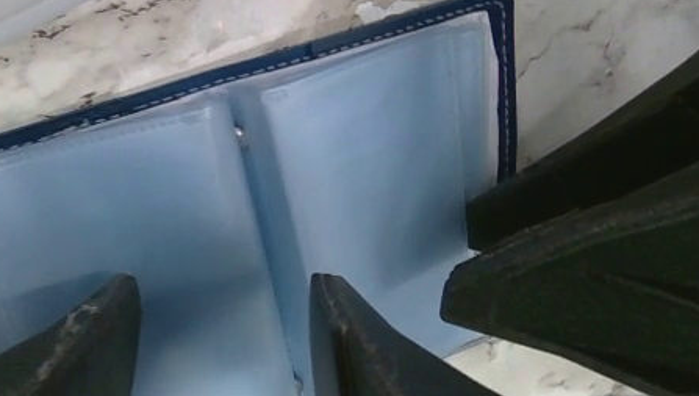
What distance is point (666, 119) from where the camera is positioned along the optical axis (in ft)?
0.542

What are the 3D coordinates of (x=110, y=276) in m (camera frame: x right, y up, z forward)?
(-0.053, -0.017, 0.144)

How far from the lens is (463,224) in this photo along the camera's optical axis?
0.193 meters

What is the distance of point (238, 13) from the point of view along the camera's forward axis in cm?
15.1

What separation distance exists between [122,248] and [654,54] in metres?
0.174

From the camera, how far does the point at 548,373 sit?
241mm

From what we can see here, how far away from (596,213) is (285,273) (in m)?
0.072

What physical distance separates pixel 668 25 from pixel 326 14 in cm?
12.1

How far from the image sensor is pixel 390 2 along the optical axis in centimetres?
17.0

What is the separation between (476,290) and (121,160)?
0.279 ft

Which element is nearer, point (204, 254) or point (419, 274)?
point (204, 254)

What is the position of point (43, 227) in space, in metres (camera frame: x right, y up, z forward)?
(-0.064, -0.006, 0.134)

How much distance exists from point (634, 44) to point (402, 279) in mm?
105

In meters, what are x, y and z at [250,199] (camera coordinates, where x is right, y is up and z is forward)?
(-0.024, 0.000, 0.160)

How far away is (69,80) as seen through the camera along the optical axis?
13.5cm

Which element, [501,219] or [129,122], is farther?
[501,219]

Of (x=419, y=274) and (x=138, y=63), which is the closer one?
(x=138, y=63)

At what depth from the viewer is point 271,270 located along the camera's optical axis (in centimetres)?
16.8

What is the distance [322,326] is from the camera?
11.9cm

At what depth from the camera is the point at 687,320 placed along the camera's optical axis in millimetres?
147

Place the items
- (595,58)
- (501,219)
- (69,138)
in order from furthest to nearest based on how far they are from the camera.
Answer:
(595,58), (501,219), (69,138)

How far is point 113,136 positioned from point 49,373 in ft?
0.218

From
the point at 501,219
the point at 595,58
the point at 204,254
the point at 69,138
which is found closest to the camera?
the point at 69,138
